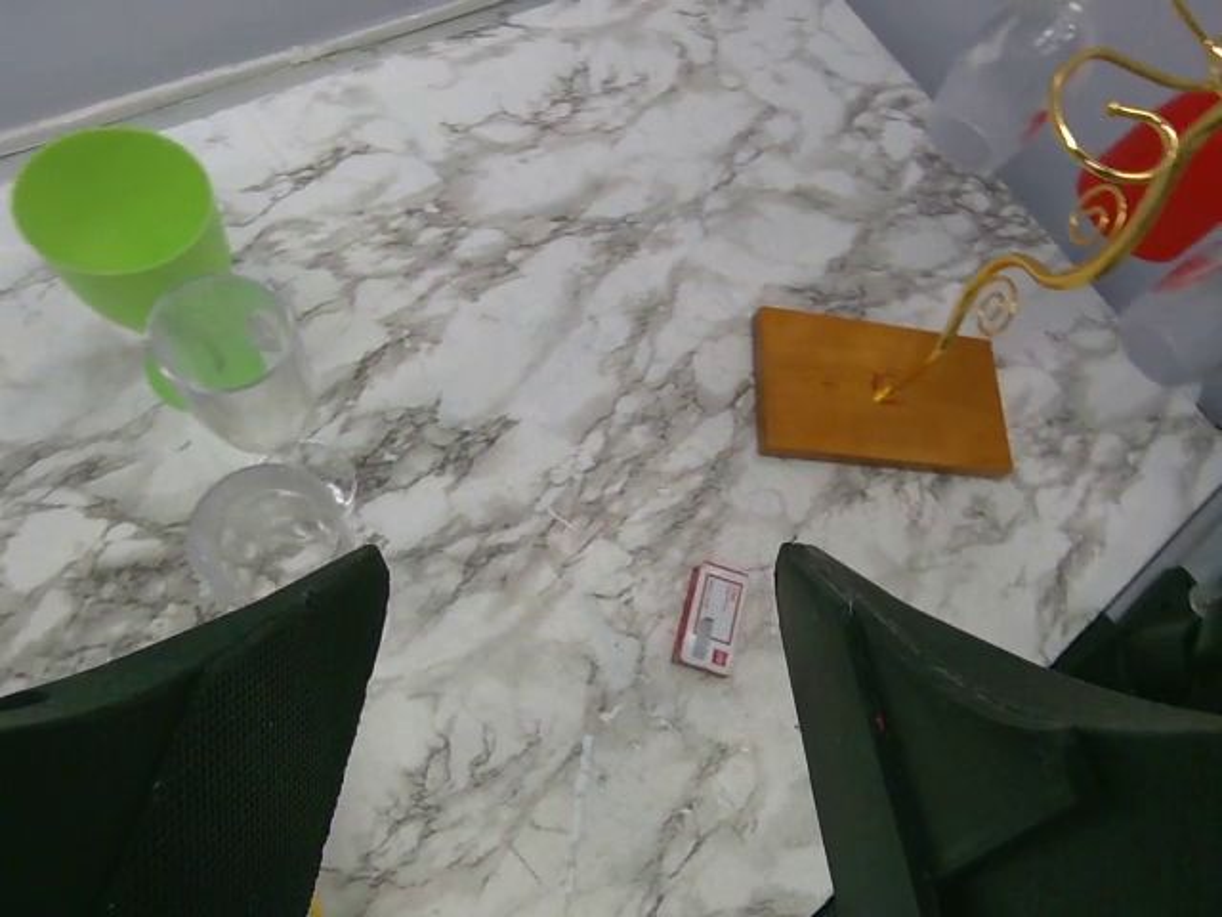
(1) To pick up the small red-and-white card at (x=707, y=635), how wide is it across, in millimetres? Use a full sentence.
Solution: The small red-and-white card at (x=707, y=635) has a width of 37 mm.
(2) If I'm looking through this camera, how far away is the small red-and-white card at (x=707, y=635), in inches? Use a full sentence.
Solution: The camera is separated from the small red-and-white card at (x=707, y=635) by 19.6 in.
